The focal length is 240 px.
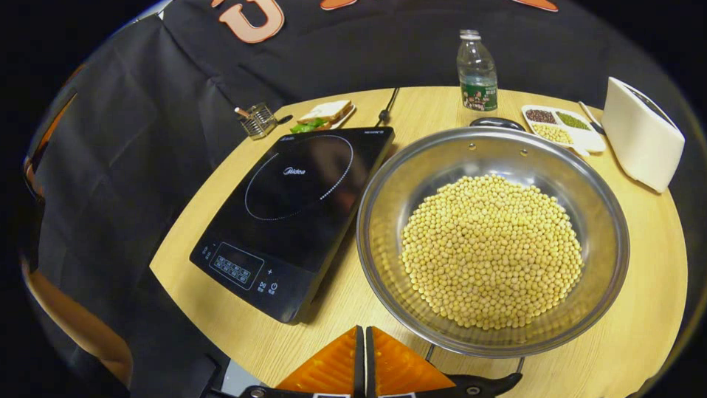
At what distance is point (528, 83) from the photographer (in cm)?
44.1

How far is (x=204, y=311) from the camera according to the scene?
28.0 cm

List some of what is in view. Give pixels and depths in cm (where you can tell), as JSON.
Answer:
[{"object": "white appliance", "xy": [641, 135]}, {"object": "sandwich plate", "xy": [324, 113], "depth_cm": 52.6}, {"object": "wide steel pot", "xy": [397, 178], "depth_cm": 26.0}, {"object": "water bottle", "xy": [477, 71]}, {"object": "small glass holder", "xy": [255, 119]}, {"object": "black induction cooktop", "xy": [294, 208], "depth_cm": 29.8}]

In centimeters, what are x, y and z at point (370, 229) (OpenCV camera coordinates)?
(1.6, 3.2, 21.9)

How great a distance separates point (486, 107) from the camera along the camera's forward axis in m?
0.311

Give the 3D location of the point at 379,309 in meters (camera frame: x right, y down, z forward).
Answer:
(0.027, 0.129, 0.220)

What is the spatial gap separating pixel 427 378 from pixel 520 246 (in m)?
0.194

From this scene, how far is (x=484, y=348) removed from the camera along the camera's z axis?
0.342 feet

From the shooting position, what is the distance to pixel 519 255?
0.184m

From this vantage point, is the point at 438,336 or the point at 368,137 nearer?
the point at 438,336

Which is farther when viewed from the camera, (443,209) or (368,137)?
(368,137)

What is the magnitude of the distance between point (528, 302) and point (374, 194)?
194 millimetres

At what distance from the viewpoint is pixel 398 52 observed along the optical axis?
1.869 feet

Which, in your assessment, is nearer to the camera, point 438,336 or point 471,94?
point 438,336

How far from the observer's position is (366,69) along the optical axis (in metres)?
0.661

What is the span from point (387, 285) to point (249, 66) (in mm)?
1008

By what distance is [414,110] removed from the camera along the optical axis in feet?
1.642

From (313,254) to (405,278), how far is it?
0.324 feet
